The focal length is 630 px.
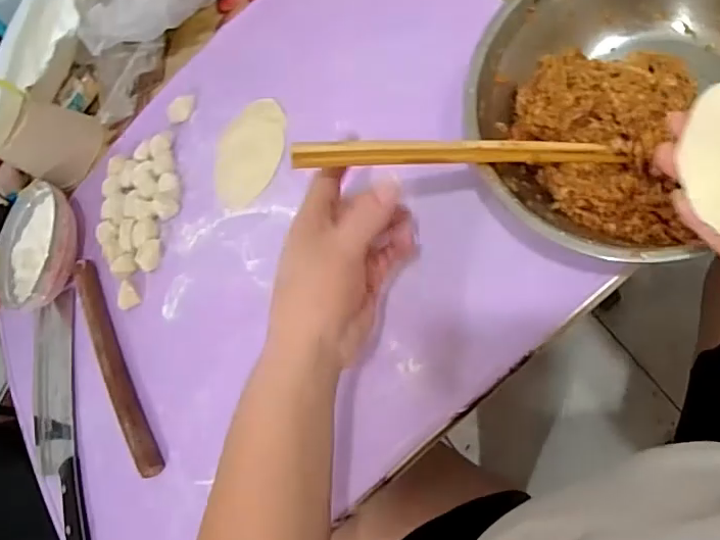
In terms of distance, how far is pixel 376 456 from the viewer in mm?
446

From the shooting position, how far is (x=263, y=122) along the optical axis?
58.1cm

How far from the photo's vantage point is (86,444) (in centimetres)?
61.0

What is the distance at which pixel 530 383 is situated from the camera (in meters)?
0.895

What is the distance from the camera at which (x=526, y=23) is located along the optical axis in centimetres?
42.4

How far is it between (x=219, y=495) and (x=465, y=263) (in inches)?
9.29

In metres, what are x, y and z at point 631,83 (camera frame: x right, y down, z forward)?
(0.178, -0.132, 0.390)

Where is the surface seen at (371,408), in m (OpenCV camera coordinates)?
(0.006, 0.100, 0.460)

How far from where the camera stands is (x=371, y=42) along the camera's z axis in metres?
0.565

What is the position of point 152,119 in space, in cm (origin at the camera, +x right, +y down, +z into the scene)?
(-24.4, -16.0, 67.1)

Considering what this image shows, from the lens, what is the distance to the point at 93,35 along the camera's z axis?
0.629m

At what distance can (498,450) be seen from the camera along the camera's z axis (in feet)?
3.025

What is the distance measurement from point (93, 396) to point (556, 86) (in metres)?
0.535

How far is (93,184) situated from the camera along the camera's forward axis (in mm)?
686

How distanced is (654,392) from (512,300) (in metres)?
0.549
